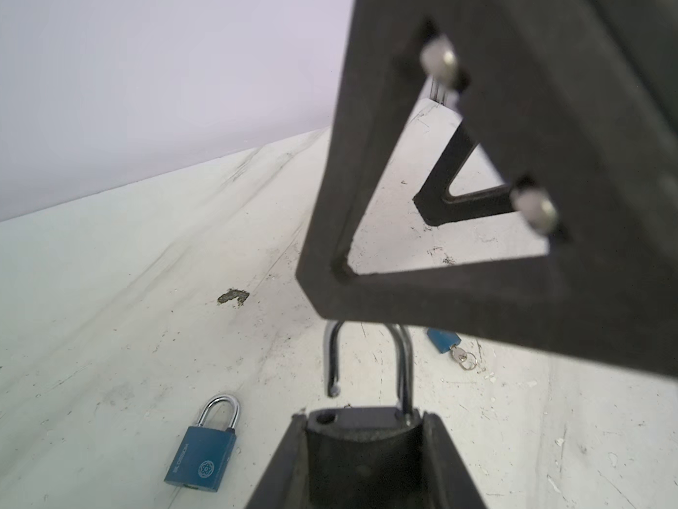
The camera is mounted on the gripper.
To reach the dark padlock located at (364, 442), does the small blue padlock located at (199, 463) need to go left or right, judging by the image?

Right

Toward the small blue padlock located at (199, 463): does the dark padlock located at (364, 442) go closer to the camera or farther from the camera?

Farther

Would the small blue padlock located at (199, 463) be narrow enough for fingers opened to 1.6 cm? Write 1 for yes and 0 for no.

0

